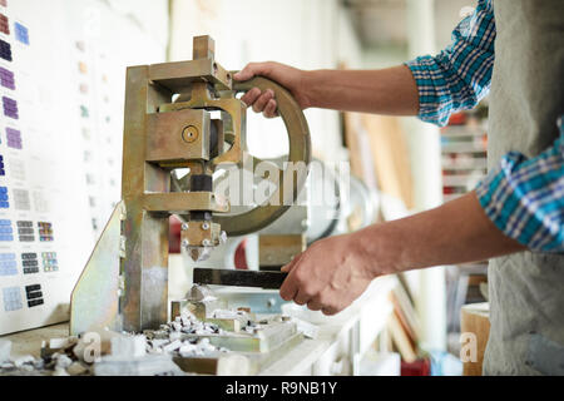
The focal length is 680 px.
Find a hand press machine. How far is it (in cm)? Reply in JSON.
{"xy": [191, 197], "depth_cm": 85.6}
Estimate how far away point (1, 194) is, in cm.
92.0
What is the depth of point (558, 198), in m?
0.682
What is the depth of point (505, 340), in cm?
84.1
